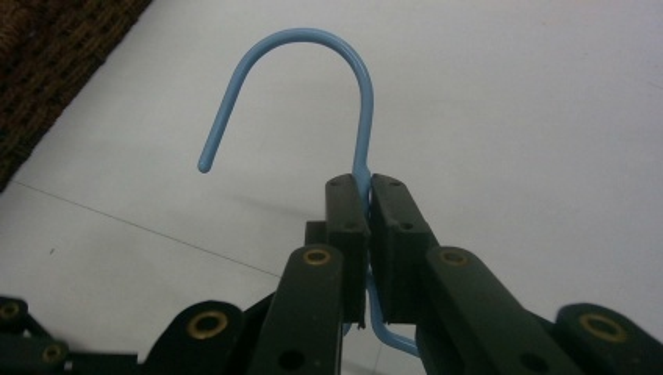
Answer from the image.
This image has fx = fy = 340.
Quick check: how far is the basket @ (53, 53) from the table @ (530, 117) in mm? Roughly is fine. Leave out the unit.
337
Checking: how far is the spot at (255, 164) from my camera right now in mm? Roughly is fine. Leave out the unit.
218
Which is the far one, the basket @ (53, 53) or the table @ (530, 117)?
basket
the depth at the spot at (551, 108) in mm? Roughly is fine. Leave out the unit.
199
Depth ordering question: the spot at (285, 292) in front of the spot at (283, 194) relative to the camera?
Yes.
Check whether the distance from the camera to the spot at (193, 222) exceeds 300 millimetres.
No.
distance camera the spot at (35, 127)
In mm, please. Roughly is fine. Leave out the unit.
253
